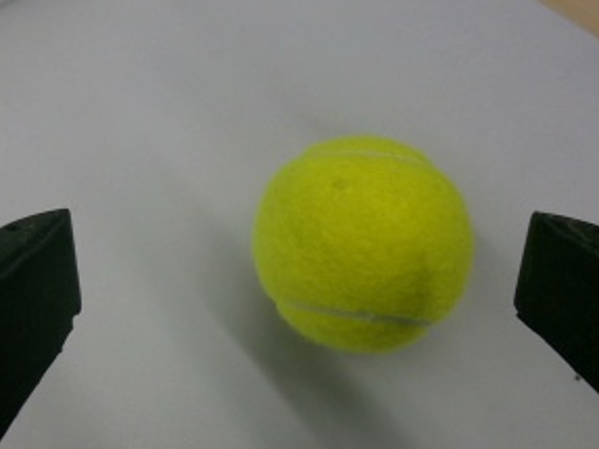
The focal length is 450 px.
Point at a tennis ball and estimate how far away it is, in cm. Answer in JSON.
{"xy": [364, 239], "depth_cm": 11.3}
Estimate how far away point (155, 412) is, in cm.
15.5
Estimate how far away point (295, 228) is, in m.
0.121
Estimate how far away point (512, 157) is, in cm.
19.1
